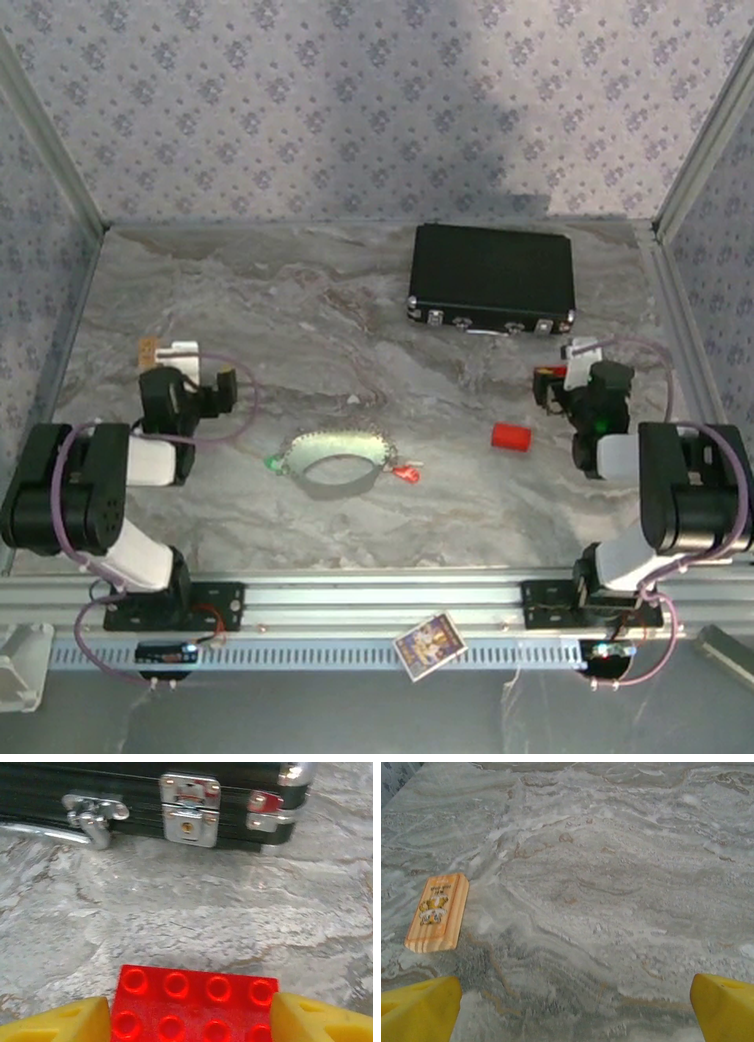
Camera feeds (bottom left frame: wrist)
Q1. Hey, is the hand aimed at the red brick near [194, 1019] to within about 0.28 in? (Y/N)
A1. N

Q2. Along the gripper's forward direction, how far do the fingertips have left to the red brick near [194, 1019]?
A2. The along-axis distance from the fingertips to the red brick near [194, 1019] works out to 0.5 in.

